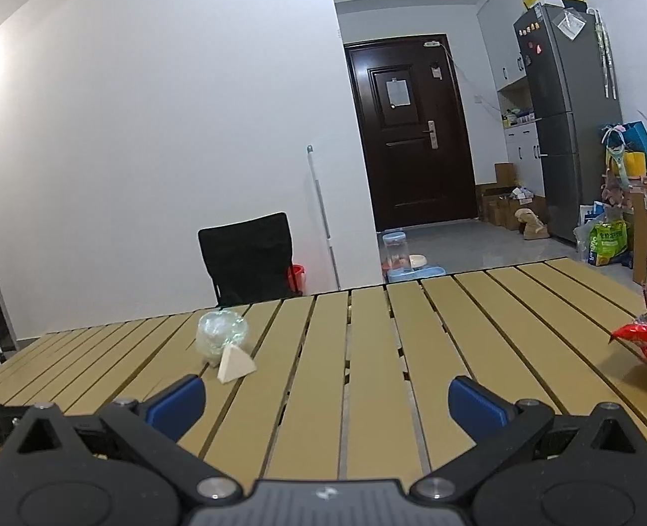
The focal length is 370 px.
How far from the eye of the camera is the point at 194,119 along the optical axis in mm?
1760

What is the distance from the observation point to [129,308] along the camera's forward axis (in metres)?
2.05

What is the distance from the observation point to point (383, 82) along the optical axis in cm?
375.4

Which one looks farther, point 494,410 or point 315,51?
point 315,51

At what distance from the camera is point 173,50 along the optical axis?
1.68 metres

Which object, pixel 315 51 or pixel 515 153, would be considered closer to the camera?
pixel 315 51

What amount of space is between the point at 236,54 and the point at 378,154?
8.242ft

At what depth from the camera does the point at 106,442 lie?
74 mm

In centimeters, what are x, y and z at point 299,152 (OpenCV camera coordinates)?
(-11.5, -53.8, 175.1)

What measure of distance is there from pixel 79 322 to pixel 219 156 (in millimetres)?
1509

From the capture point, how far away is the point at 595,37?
1777mm

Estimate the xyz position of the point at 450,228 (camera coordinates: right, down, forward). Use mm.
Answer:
(1281, -358, 3621)

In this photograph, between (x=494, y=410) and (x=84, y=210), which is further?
(x=84, y=210)

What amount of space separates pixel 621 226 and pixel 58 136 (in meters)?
3.60

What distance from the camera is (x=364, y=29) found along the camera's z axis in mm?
3623

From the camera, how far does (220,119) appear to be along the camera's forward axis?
1.75 m

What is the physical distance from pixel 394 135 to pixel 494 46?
1.59 meters

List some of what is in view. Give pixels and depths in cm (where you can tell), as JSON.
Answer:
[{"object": "crumpled clear plastic wad", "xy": [222, 330]}, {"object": "tan slatted table", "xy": [428, 330], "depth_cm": 43.2}, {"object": "black chair", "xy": [250, 257], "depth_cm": 137.7}, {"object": "pale wedge-shaped scrap", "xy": [235, 364], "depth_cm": 39.7}]
